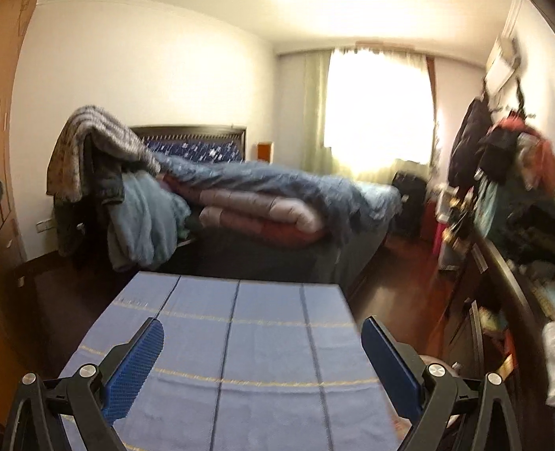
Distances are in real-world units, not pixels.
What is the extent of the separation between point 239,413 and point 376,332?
30.7cm

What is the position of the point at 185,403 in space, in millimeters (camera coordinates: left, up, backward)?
(136, -266, -272)

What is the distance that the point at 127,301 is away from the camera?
0.483 m

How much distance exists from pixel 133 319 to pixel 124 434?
0.278 meters

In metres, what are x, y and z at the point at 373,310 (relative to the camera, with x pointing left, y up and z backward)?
(-0.602, -0.506, -1.346)

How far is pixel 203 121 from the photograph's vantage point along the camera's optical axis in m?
2.630

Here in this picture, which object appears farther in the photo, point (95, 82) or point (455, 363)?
point (95, 82)

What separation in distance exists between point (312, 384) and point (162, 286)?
1.455 feet

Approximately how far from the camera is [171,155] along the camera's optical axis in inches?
81.19

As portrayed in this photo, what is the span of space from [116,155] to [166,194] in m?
0.283

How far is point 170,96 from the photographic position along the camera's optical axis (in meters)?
2.168

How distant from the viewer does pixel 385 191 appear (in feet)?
5.750

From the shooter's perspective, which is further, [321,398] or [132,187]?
[132,187]

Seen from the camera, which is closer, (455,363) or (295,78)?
(455,363)

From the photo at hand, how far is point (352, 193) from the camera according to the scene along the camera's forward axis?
909 mm

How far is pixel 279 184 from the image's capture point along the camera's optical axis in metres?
0.867

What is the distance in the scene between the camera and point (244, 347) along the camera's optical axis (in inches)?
16.01

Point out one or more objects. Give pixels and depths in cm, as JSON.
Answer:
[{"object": "blue cloth", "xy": [248, 373], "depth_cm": 34.9}, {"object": "bed", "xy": [265, 198], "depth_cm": 87.5}]
